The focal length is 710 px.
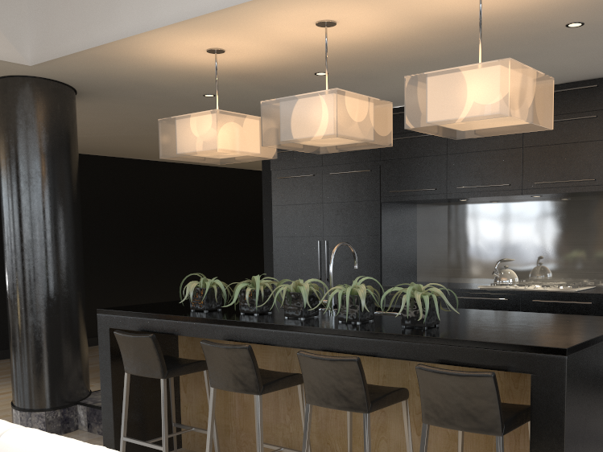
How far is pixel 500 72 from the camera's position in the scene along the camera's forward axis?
3254 millimetres

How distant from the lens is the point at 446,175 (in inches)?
257

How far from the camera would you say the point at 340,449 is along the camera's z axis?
13.6 feet

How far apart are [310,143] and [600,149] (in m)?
2.69

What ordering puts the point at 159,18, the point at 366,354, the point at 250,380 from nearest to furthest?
1. the point at 366,354
2. the point at 250,380
3. the point at 159,18

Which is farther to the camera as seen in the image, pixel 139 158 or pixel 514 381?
pixel 139 158

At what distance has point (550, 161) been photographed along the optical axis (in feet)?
19.4

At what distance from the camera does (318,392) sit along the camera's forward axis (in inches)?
136

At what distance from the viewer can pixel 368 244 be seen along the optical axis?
707cm

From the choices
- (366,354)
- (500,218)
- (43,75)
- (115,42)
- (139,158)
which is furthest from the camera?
(139,158)

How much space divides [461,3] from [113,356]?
9.85 feet

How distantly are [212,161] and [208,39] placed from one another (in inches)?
34.8

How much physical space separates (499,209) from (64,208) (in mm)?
3980

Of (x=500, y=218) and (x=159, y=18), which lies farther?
(x=500, y=218)

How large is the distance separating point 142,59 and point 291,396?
8.18 ft

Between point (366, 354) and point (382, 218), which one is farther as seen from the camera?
point (382, 218)

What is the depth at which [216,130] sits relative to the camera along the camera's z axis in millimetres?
4407

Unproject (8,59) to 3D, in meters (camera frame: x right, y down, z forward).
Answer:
(-1.98, -1.12, 5.04)

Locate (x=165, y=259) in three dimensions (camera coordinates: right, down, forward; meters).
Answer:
(-2.15, 0.54, 11.32)

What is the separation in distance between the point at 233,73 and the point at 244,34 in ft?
3.40

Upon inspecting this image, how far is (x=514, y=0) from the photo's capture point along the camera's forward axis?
3.85 metres

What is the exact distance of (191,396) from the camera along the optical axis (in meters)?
4.99

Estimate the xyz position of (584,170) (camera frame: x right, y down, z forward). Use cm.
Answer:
(228, -45, 574)
